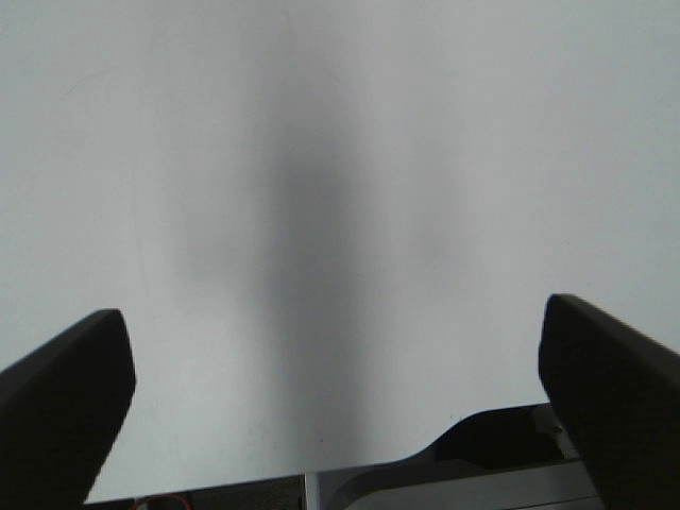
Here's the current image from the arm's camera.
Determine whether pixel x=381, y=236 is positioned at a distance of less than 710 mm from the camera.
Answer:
yes
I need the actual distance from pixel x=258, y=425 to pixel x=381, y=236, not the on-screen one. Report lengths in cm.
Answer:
I get 13 cm.
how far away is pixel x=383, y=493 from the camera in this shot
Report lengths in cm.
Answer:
29 cm.
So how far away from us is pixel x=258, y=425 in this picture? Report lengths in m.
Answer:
It's roughly 0.29 m from the lens.
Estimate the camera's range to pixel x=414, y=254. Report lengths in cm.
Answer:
Close to 31 cm.
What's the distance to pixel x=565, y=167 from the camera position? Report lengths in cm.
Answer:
Pixel x=565, y=167 sits about 32 cm away.
